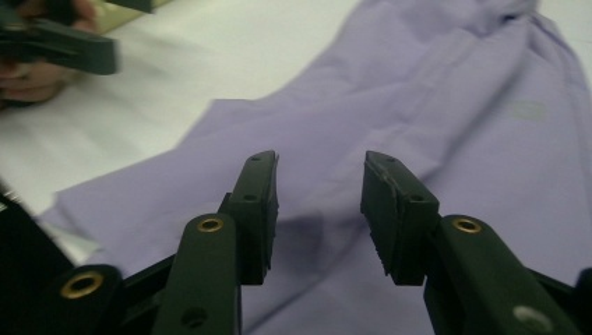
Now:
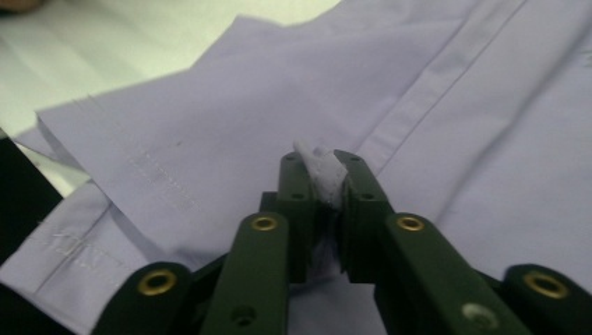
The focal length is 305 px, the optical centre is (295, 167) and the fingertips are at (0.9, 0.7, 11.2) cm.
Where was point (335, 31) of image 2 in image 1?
[296, 101]
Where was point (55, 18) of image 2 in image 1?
[69, 105]
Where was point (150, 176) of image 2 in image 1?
[148, 241]
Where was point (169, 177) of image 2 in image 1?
[163, 241]
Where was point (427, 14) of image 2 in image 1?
[373, 81]
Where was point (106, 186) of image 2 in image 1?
[113, 251]
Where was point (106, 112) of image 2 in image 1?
[113, 189]
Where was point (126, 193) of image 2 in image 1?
[130, 256]
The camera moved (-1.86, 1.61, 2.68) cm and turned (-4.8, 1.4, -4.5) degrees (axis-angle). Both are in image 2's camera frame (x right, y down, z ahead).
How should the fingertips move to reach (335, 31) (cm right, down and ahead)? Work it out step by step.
Same point in image 1: (296, 101)
Lens distortion: small
Corrected for the turn = (296, 101) rotated by (4.8, -1.4, 4.5) degrees = (295, 74)
Disparity in y = 74 − 31 = 43 px
Pixels from centre = 74 − 167 = -93 px
Depth = (focal length × move down − pixels from centre × move ahead) / disparity = (305 × 1.61 − (-93) × 2.68) / 43 = (491.05 − (-249.24)) / 43 = 740.29 / 43 = 17.2 cm
Right of the camera = (x − centre x) × depth / focal length = (335 − 295) × 17.2 / 305 = 2.3 cm
Down from the camera = (y − centre y) × depth / focal length = (31 − 167) × 17.2 / 305 = -7.7 cm
Offset = (right, down, depth) − fingertips = (2.3, -7.7, 17.2) − (0.9, 0.7, 11.2) = (1.4, -8.4, 6.0) cm
Would closing now pinch that exact spot? no
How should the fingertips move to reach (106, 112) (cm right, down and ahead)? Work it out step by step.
Same point in image 1: (113, 189)
Lens distortion: small
Corrected for the turn = (113, 189) rotated by (4.8, -1.4, 4.5) degrees = (103, 149)
Disparity in y = 149 − 112 = 37 px
Pixels from centre = 149 − 167 = -18 px
Depth = (focal length × move down − pixels from centre × move ahead) / disparity = (305 × 1.61 − (-18) × 2.68) / 37 = (491.05 − (-48.24)) / 37 = 539.29 / 37 = 14.6 cm
Right of the camera = (x − centre x) × depth / focal length = (106 − 295) × 14.6 / 305 = -9.0 cm
Down from the camera = (y − centre y) × depth / focal length = (112 − 167) × 14.6 / 305 = -2.6 cm
Offset = (right, down, depth) − fingertips = (-9.0, -2.6, 14.6) − (0.9, 0.7, 11.2) = (-9.9, -3.3, 3.4) cm
Would closing now pinch that exact spot? no
